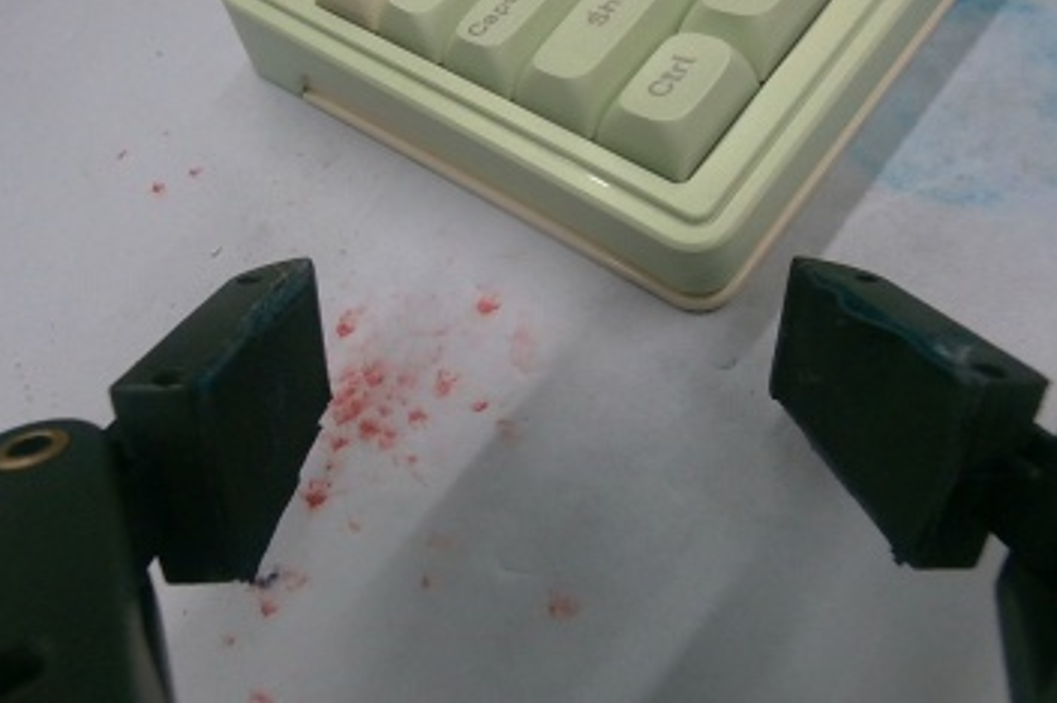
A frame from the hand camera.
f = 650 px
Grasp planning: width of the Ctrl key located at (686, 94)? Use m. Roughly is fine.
0.02 meters.
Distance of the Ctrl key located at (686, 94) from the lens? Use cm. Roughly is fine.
10 centimeters.
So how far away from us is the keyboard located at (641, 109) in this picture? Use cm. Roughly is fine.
10 centimeters.
